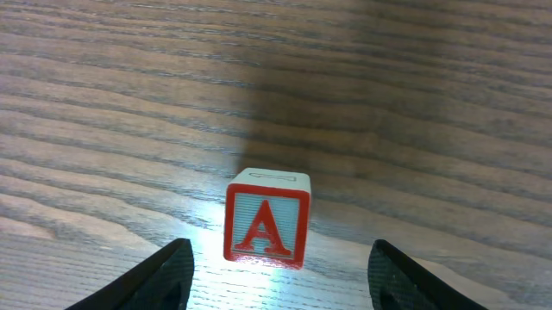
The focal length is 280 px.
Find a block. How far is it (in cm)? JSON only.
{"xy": [267, 193], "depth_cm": 9.6}
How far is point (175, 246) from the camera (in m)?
0.085
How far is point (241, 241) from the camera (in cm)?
9.9
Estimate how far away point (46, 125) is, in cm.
13.2
